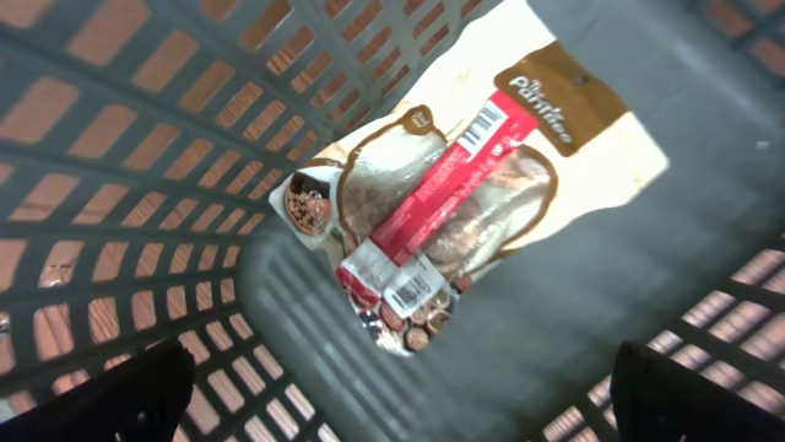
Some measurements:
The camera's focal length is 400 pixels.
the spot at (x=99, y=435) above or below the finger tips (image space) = Below
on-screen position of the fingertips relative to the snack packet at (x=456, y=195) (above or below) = Below
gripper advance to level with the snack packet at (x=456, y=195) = 0.162m
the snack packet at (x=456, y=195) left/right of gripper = Right
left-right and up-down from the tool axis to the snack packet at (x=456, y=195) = Right by 0.040m / down by 0.023m
